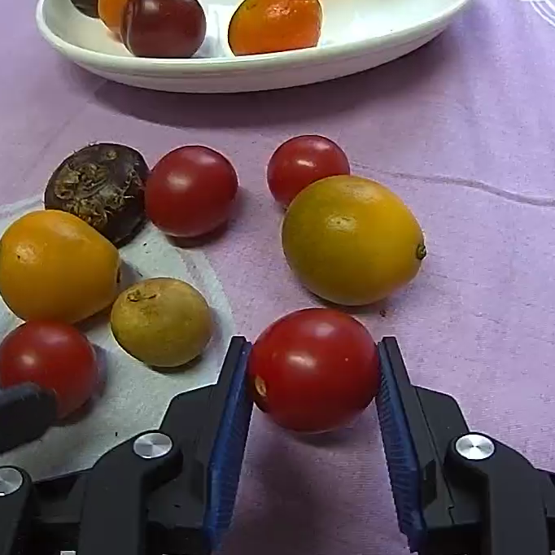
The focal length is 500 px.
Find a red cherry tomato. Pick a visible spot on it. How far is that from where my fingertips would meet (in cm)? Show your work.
Where the fingertips would meet: pixel (319, 364), depth: about 12.9 cm
Red cherry tomato: pixel (312, 369), depth: about 10.2 cm
Ahead = object depth - fingertip depth = 10.2 - 12.9 = -2.7 cm
Right of the fingertips: about -0.2 cm
Down from the fingertips: about -0.7 cm
Distance = sqrt(ahead^2 + right^2 + down^2) = sqrt((-2.7)^2 + (-0.2)^2 + (-0.7)^2) = 2.8 cm
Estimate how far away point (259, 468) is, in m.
0.122
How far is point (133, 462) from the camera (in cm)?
7.3
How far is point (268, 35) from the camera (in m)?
0.197
